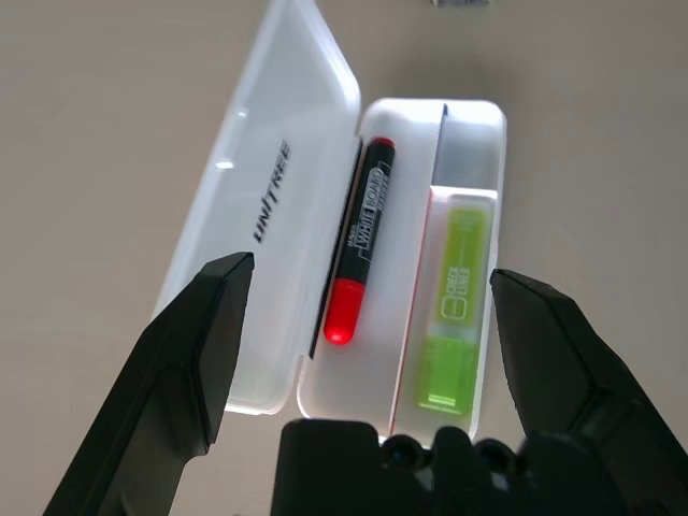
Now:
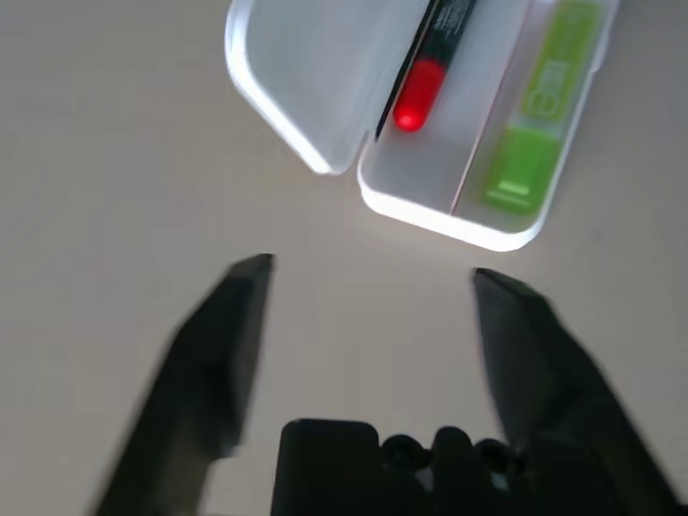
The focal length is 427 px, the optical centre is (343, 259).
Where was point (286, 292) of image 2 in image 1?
out of view
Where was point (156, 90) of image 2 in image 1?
[103, 321]
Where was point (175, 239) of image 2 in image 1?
hidden
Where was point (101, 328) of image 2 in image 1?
out of view
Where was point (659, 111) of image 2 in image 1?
hidden
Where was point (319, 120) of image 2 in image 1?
[250, 374]
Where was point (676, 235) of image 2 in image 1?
hidden
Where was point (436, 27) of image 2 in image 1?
[350, 244]
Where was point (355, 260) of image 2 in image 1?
hidden
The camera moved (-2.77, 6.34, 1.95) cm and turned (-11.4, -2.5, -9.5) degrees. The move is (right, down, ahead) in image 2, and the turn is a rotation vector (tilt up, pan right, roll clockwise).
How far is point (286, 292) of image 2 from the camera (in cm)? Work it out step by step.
Match in image 1: out of view, so can't triangulate
Estimated depth ≈ 21.0 cm
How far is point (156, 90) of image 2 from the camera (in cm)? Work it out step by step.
Match in image 1: (103, 321)
Lens distortion: small
Without the rotation = (103, 321) rotated by (11.4, 2.5, 9.5) degrees = (127, 198)
Parallax in y = 198 − 90 = 108 px
Pixels from centre = 198 − 259 = -61 px
Depth = (focal length × move down − pixels from centre × move ahead) ÷ parallax = (427 × 6.34 − (-61) × 1.95) ÷ 108 = (2707.18 − (-118.95)) ÷ 108 = 2826.13 ÷ 108 = 26.2 cm
